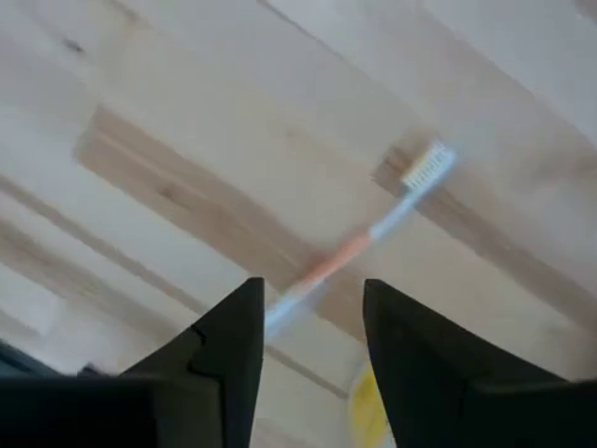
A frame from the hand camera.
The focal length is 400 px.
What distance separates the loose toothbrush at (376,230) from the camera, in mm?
Around 244 mm.
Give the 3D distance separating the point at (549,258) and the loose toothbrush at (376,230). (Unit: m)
Somewhere around 0.11 m.
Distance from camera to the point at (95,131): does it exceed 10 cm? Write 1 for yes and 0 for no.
1
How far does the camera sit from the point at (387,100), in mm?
224 mm.
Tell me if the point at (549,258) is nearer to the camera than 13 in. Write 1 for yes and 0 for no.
1
